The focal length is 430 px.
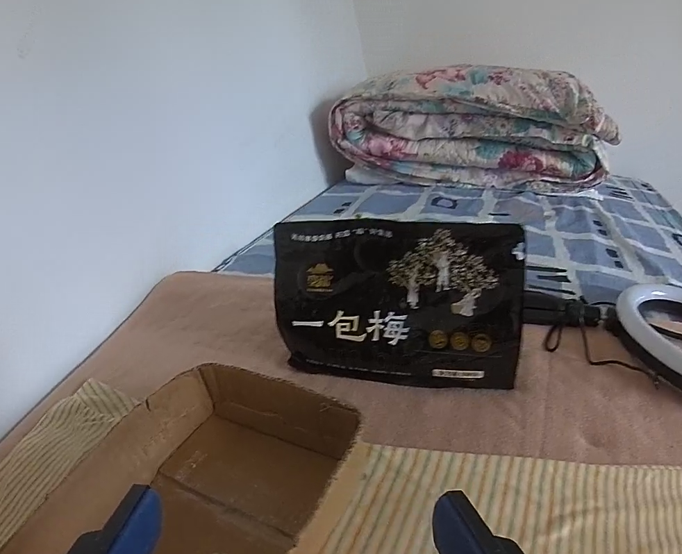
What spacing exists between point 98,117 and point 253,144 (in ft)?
1.29

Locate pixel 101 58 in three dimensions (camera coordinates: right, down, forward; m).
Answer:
(-0.330, -0.348, 0.503)

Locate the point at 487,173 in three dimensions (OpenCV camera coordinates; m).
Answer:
(0.376, -0.279, 1.045)

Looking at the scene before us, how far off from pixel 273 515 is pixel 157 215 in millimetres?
526

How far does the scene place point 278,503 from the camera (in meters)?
0.28

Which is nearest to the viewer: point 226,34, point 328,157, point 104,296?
point 104,296

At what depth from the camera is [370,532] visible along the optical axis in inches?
10.03

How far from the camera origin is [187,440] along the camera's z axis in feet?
1.11

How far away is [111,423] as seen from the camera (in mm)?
373

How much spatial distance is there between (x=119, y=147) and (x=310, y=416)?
1.636 ft

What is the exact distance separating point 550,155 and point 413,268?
817 mm

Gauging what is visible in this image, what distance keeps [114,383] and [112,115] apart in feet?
1.28

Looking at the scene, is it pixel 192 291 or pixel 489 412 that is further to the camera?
pixel 192 291

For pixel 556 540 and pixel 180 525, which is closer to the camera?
pixel 556 540

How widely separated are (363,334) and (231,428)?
5.93 inches

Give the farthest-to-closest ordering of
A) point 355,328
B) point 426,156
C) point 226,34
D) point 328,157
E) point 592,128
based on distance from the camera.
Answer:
1. point 328,157
2. point 426,156
3. point 592,128
4. point 226,34
5. point 355,328

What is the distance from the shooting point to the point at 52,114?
1.456ft

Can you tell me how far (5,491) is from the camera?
288 mm

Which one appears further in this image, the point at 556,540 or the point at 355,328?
the point at 355,328

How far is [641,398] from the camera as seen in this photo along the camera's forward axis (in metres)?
0.34

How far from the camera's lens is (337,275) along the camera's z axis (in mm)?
403

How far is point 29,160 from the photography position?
422 mm

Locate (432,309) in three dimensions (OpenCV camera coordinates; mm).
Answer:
(83, 27, 381)
